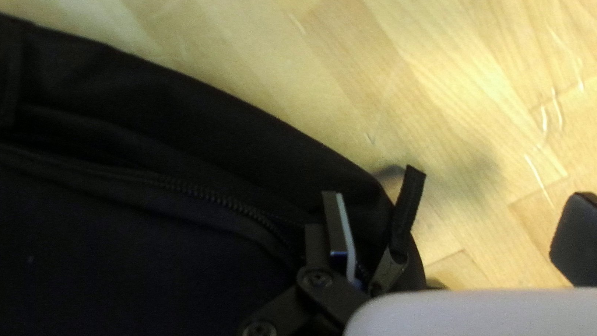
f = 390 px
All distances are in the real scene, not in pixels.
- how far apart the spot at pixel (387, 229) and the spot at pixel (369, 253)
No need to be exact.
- Approx. 13 mm
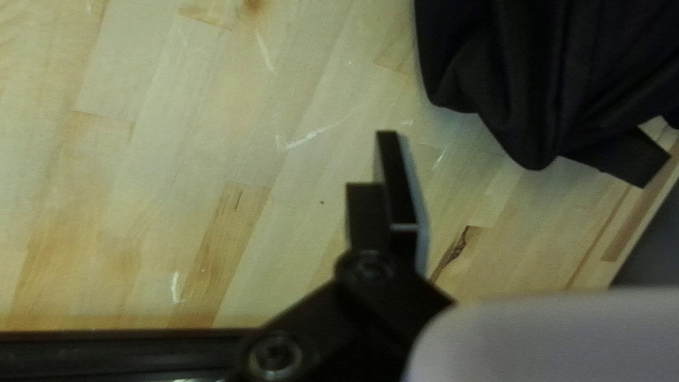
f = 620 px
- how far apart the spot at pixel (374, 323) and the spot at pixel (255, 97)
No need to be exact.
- Approx. 218 mm
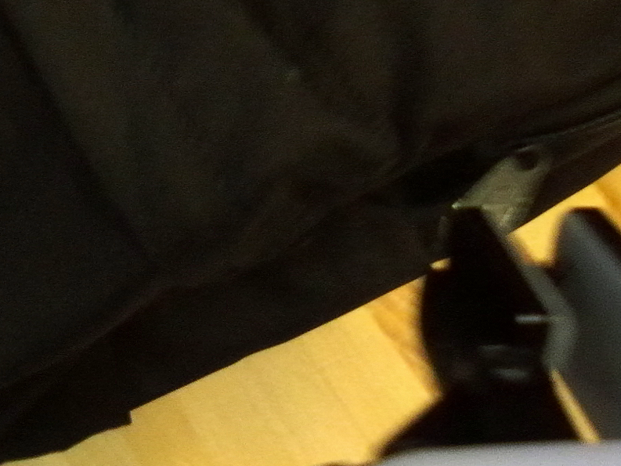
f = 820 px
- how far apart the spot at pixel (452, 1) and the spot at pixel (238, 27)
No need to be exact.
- Approx. 45 mm
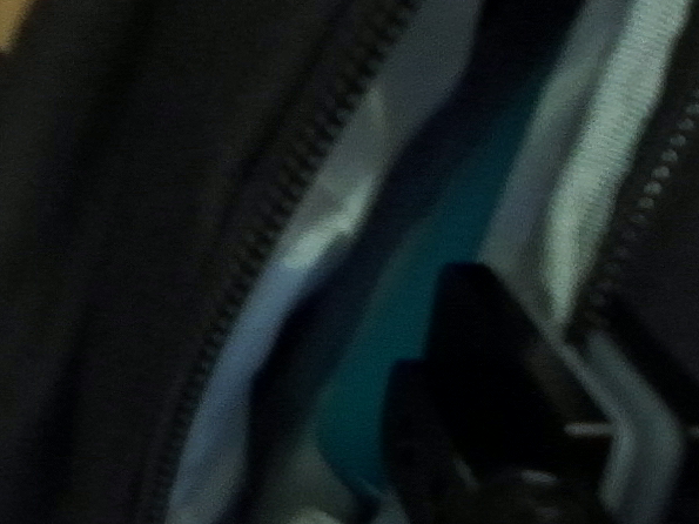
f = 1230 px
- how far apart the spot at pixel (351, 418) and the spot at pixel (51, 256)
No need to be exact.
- Approx. 51 mm
